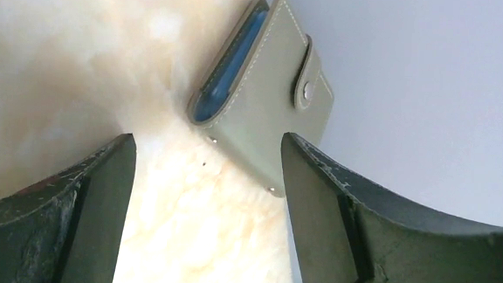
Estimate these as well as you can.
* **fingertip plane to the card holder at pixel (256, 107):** 31 millimeters.
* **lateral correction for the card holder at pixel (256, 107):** Right.
